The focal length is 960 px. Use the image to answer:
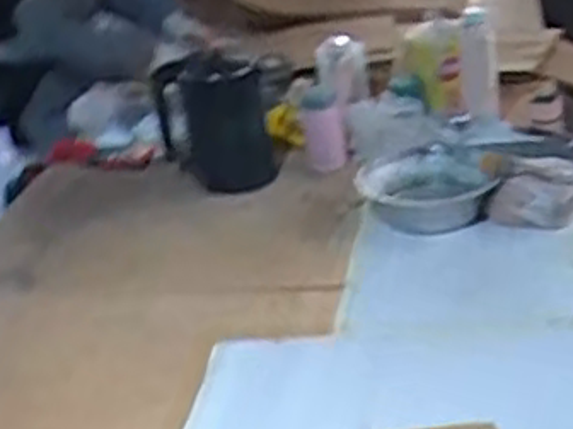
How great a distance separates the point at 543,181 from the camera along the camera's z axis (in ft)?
4.91

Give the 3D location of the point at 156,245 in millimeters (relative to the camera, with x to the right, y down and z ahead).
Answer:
(-194, 49, 1494)

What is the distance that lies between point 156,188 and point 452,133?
1.786 ft

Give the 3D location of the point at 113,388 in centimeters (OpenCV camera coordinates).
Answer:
(-21.6, 22.0, 122.9)

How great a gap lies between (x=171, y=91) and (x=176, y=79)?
1.19 inches

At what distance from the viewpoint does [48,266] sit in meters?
1.54

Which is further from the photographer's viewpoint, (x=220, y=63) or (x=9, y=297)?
(x=220, y=63)

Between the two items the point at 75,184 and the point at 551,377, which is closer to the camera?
the point at 551,377

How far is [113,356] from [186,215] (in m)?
0.32

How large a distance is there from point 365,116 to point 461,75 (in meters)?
0.19

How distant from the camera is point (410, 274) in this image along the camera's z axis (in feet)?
4.53

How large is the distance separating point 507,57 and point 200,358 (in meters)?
1.05

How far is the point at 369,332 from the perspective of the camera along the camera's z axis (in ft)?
4.25

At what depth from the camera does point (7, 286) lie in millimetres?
1522

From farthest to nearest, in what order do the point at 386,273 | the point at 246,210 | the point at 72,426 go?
the point at 246,210 > the point at 386,273 > the point at 72,426

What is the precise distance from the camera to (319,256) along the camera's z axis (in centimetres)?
150.1

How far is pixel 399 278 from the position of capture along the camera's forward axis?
138.4 cm

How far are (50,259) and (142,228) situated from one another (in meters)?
0.15

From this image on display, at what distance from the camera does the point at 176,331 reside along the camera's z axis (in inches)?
53.08

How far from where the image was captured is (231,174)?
5.950 ft

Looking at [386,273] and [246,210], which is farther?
[246,210]

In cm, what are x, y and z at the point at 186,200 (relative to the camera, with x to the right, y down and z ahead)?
(-16.8, -2.3, 170.3)

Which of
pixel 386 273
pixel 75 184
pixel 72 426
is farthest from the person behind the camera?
pixel 75 184
